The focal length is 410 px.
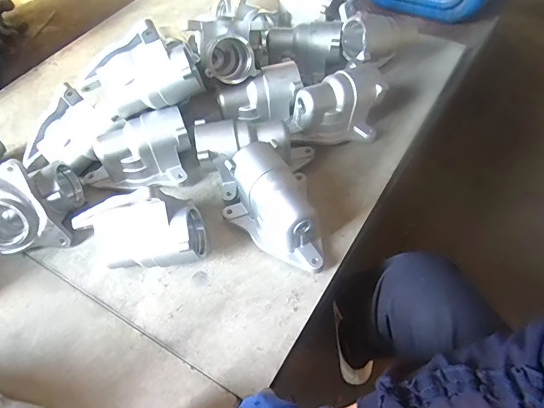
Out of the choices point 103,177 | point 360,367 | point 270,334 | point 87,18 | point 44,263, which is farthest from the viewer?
point 87,18

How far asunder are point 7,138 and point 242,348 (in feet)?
1.97

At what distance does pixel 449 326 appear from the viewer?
1.569 ft

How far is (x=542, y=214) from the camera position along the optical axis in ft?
3.48

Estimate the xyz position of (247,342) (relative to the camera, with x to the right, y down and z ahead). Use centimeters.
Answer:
(-2.9, 17.0, 50.6)

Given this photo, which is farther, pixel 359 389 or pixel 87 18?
pixel 87 18

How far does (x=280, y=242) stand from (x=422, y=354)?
225 millimetres

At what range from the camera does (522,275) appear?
1055 millimetres

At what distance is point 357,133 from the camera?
68.9cm

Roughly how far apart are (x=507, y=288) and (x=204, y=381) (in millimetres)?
901

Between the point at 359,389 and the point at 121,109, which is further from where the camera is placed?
the point at 359,389

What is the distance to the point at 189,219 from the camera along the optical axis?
57.7 cm

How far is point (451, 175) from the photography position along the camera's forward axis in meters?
1.11

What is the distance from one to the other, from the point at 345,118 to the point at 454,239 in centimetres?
60.0

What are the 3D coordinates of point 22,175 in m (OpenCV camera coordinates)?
(-0.334, -0.038, 0.554)

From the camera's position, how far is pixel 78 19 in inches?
41.51

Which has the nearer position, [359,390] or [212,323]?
[212,323]

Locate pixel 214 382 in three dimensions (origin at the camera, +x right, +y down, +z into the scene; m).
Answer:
(-0.067, 0.208, 0.484)

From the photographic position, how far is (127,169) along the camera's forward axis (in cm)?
64.2

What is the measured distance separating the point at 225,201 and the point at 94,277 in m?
0.21

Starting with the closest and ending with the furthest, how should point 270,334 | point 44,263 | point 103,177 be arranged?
point 270,334, point 44,263, point 103,177

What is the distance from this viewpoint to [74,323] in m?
0.54

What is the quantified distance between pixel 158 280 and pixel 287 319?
0.18 metres
